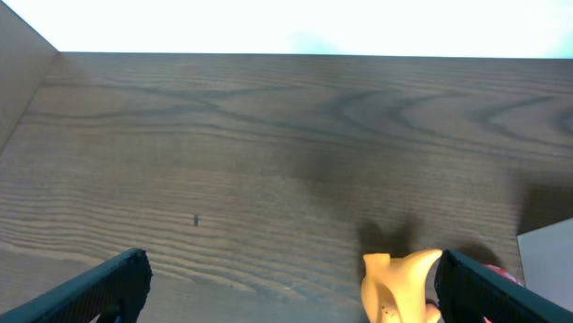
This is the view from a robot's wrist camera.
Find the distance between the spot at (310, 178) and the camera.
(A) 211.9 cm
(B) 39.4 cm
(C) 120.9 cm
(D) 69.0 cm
B
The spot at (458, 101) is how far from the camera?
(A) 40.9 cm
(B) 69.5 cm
A
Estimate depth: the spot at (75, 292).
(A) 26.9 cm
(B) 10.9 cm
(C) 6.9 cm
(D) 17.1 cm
C
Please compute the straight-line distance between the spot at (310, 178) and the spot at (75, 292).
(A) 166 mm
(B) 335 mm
B
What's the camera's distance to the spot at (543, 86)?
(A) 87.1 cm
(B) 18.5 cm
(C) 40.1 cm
C
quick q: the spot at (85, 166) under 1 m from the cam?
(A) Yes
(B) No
A
